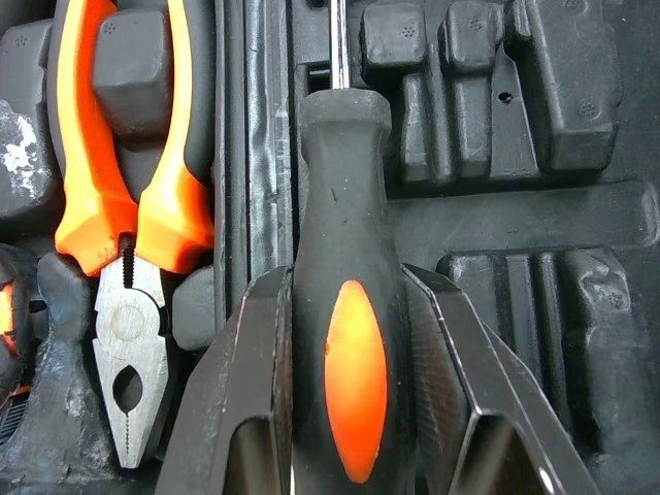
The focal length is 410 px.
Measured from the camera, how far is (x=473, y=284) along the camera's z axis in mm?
110

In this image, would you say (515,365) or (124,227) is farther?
(124,227)

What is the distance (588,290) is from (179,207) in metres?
0.109

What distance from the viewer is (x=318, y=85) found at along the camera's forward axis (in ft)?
0.376

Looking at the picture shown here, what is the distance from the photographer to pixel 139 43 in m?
0.114

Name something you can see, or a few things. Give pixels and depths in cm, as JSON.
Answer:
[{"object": "screwdriver", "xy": [340, 156], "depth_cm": 8.6}]

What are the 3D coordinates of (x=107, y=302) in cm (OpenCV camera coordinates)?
(-6.4, 1.6, 11.6)

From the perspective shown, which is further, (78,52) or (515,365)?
(78,52)

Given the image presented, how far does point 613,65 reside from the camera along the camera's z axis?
0.103 metres

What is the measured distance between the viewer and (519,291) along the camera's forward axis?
112mm

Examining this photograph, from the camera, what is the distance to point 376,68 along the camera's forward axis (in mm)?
109

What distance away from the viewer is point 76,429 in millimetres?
114

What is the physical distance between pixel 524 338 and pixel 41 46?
16.2 cm

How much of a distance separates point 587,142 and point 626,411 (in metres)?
0.068

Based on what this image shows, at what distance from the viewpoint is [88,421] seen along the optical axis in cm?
11.4

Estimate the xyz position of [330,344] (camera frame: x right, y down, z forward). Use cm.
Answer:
(0.0, 1.7, 7.2)

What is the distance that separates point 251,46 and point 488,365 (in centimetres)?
9.8

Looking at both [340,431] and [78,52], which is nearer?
[340,431]
